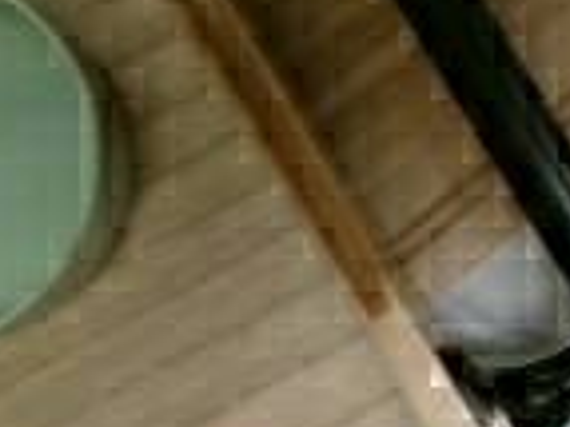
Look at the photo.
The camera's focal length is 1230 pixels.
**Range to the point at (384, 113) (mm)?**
407 millimeters

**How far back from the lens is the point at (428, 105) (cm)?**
40.6 centimeters

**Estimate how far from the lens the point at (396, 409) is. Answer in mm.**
390 millimeters

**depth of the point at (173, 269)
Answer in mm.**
401 millimeters

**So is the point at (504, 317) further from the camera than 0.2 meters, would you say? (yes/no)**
Yes

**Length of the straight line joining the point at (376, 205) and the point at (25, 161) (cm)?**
11.3 centimeters

